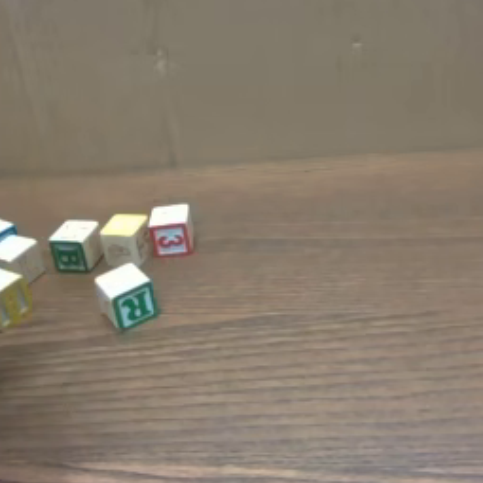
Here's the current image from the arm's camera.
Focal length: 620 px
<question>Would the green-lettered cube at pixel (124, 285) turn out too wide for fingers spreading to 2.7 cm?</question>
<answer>Yes.</answer>
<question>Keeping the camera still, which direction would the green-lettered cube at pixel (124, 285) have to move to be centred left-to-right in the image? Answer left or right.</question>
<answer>right</answer>
